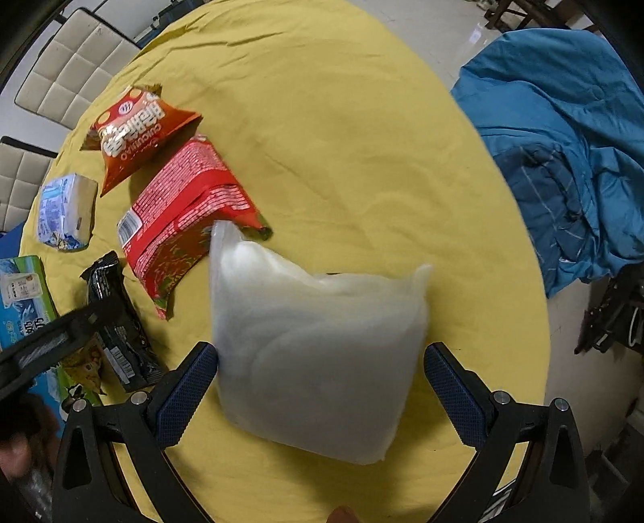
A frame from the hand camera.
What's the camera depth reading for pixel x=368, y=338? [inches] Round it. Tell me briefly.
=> 4 inches from the camera.
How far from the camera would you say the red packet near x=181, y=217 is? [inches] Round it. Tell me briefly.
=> 5 inches from the camera.
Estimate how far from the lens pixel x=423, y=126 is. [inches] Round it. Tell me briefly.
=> About 5 inches.
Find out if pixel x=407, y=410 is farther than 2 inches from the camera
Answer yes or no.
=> Yes
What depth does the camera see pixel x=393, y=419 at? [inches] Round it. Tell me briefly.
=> 4 inches from the camera.
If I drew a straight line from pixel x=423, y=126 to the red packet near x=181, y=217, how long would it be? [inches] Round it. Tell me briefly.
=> Estimated: 6 inches.
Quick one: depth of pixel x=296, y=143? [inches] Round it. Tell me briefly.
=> Roughly 5 inches from the viewpoint.
